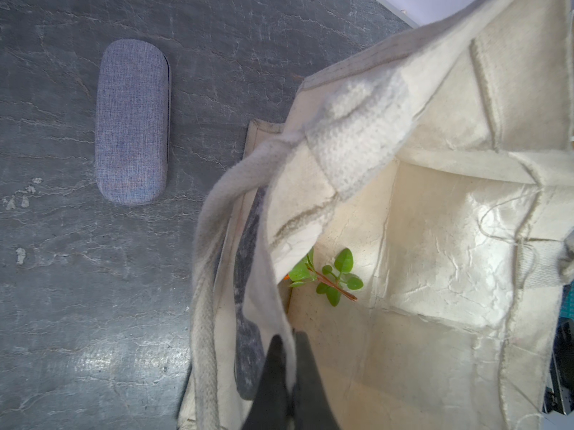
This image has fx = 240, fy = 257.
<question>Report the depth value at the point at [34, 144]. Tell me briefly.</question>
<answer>Close to 9.1 inches.</answer>
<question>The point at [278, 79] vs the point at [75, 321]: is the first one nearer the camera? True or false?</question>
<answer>false</answer>
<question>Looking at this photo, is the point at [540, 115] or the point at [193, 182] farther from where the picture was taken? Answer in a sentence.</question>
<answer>The point at [193, 182] is further away.</answer>
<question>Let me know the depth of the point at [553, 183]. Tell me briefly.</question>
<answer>6.4 inches from the camera.</answer>
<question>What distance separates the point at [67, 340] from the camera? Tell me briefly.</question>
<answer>About 9.4 inches.</answer>
